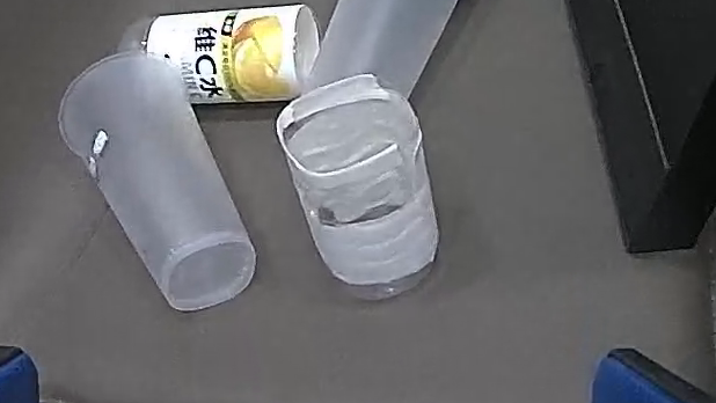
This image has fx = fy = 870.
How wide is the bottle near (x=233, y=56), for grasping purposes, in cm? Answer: 6.1 cm.
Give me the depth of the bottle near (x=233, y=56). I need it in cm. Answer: 54.4 cm.
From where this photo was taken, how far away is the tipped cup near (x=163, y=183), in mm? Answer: 471 mm.
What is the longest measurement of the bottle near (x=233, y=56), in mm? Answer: 95 mm.
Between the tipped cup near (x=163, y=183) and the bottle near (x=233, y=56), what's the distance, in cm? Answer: 11.2 cm.
